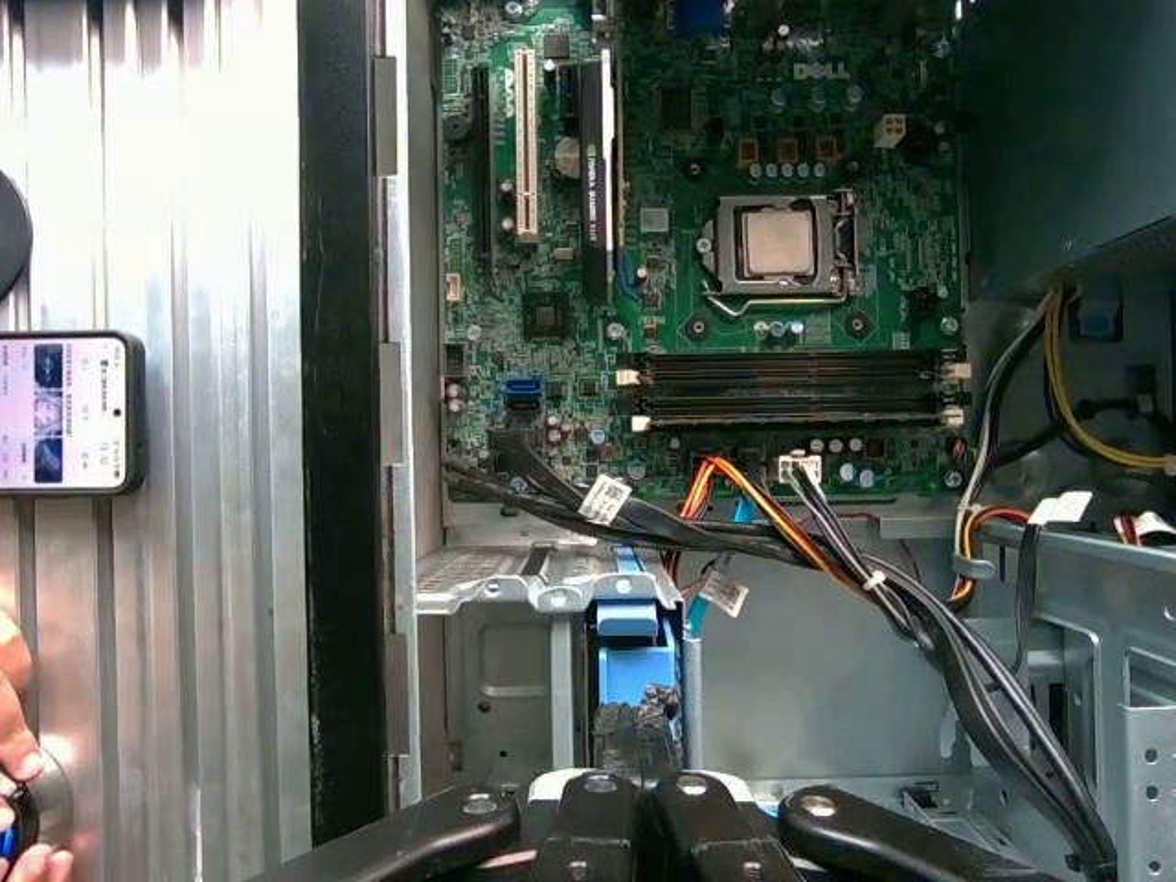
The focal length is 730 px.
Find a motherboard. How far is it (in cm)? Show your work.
Pixel: (701, 201)
Edges: (443, 250), (960, 250)
Apparent size = 960 - 443 = 517 px
Actual size: about 24.4 cm
Distance = focal length * actual size / apparent size = 730 * 24.4 / 517 = 34.5 cm
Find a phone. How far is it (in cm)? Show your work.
Pixel: (70, 386)
Edges: (73, 333), (73, 495)
Apparent size = 495 - 333 = 162 px
Actual size: about 7.8 cm
Distance = focal length * actual size / apparent size = 730 * 7.8 / 162 = 35.1 cm
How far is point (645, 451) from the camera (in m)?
0.339
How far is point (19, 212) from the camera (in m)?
0.356
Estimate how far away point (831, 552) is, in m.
0.291
